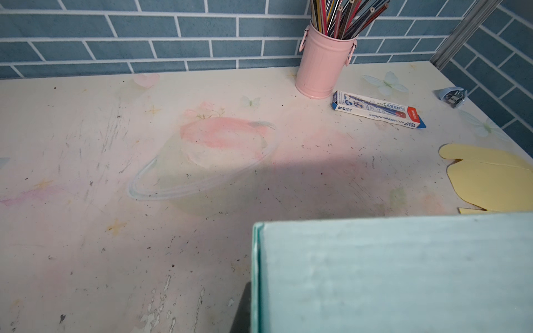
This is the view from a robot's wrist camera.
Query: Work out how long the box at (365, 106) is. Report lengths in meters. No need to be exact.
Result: It's about 0.20 m long.
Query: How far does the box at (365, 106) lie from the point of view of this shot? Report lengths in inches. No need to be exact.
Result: Approximately 16 in.
